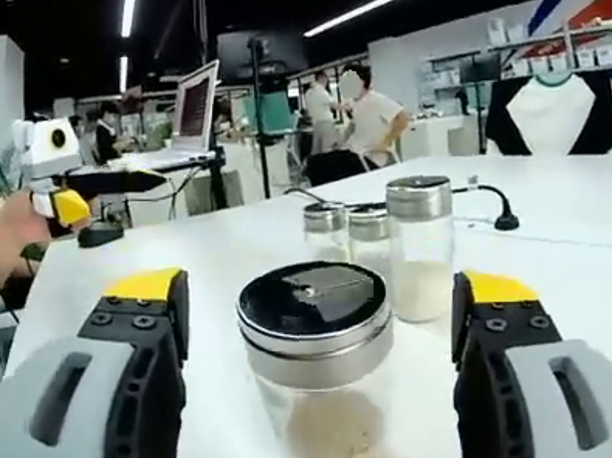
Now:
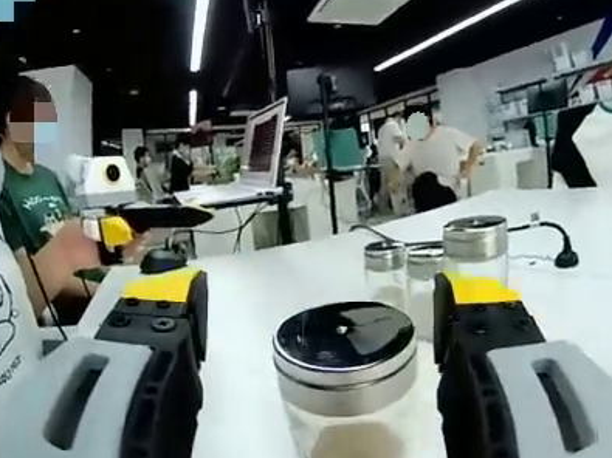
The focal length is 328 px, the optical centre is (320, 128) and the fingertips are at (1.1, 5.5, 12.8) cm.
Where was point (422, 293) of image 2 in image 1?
[364, 254]
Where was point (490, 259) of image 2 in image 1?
[434, 218]
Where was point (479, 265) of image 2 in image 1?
[422, 224]
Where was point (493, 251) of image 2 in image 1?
[438, 211]
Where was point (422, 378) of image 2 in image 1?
[397, 345]
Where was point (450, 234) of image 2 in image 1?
[392, 194]
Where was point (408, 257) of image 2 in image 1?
[349, 218]
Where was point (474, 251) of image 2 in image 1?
[418, 211]
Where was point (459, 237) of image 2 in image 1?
[402, 197]
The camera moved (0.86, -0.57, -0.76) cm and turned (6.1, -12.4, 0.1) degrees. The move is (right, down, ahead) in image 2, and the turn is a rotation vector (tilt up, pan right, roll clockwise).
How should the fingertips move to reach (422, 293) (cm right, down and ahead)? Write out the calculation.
Match in image 1: (364, 254)
Lens distortion: too large to triangulate
Depth ≈ 26.9 cm
Right of the camera ≈ 9.6 cm
Down from the camera ≈ 15.5 cm
Offset = (right, down, depth) - fingertips = (9.6, 15.5, 26.9) - (1.1, 5.5, 12.8) = (8.5, 10.0, 14.1) cm
Between the fingers? no
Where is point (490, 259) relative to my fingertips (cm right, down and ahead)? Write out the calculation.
Match in image 1: (434, 218)
Lens distortion: too large to triangulate
Depth ≈ 21.1 cm
Right of the camera ≈ 13.0 cm
Down from the camera ≈ 10.0 cm
Offset = (right, down, depth) - fingertips = (13.0, 10.0, 21.1) - (1.1, 5.5, 12.8) = (11.9, 4.5, 8.3) cm
Between the fingers? no
